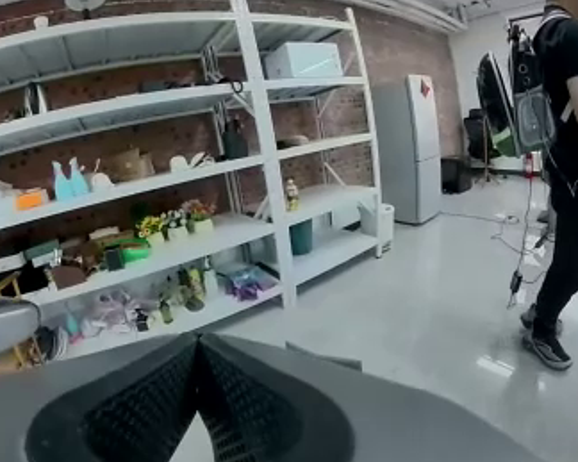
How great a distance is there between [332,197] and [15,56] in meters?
2.19

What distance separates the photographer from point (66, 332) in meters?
1.18

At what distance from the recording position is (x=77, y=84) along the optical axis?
49.27 inches

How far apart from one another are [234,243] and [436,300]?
1314 mm

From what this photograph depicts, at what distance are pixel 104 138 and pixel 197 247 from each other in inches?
39.62

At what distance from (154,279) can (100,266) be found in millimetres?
663

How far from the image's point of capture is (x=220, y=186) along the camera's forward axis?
200.4cm

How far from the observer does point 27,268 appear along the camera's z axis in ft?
3.56

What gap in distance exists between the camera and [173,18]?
40.32 inches

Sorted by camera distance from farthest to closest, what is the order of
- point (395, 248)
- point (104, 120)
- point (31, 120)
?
1. point (395, 248)
2. point (104, 120)
3. point (31, 120)

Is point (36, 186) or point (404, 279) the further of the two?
point (404, 279)

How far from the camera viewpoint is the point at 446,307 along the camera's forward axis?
162.5 centimetres

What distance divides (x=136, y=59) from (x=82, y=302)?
1.74m

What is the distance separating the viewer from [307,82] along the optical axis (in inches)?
62.10

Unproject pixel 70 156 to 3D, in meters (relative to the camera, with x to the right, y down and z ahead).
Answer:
(-1.387, -0.491, 1.327)

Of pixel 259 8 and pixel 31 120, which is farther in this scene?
pixel 259 8

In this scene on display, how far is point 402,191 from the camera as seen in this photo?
2886 millimetres

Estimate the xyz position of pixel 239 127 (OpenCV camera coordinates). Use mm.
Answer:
(-246, -559, 1383)

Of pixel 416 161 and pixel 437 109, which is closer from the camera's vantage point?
pixel 416 161

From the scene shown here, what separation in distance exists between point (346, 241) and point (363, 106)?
157.8cm

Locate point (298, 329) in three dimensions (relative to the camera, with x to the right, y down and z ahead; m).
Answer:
(0.073, 0.578, 1.599)

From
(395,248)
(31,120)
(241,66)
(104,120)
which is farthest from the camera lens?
(395,248)

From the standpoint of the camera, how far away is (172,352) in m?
0.09
